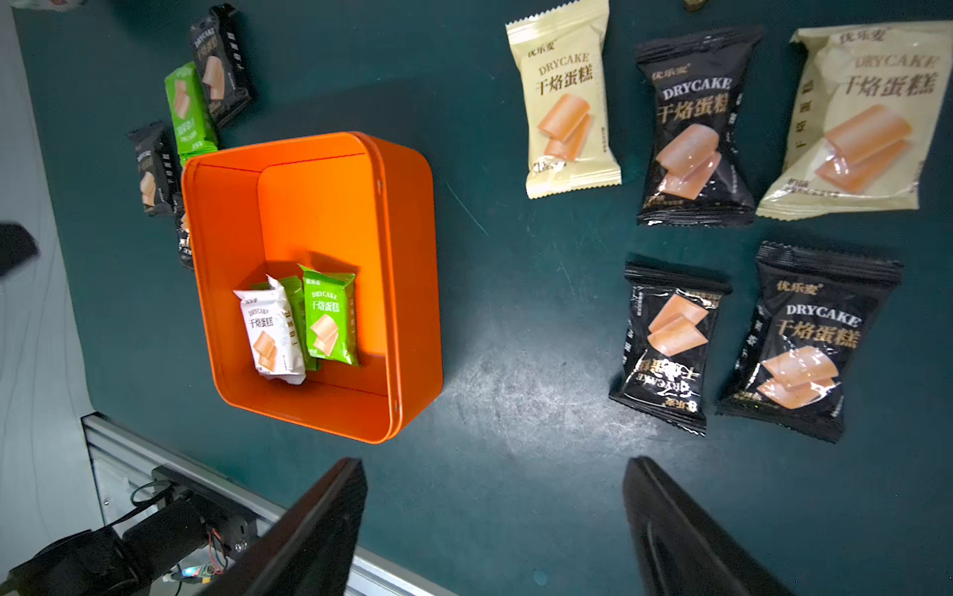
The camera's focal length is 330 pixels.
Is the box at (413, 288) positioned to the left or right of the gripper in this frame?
Left

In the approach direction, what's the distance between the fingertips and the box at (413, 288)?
0.142 m

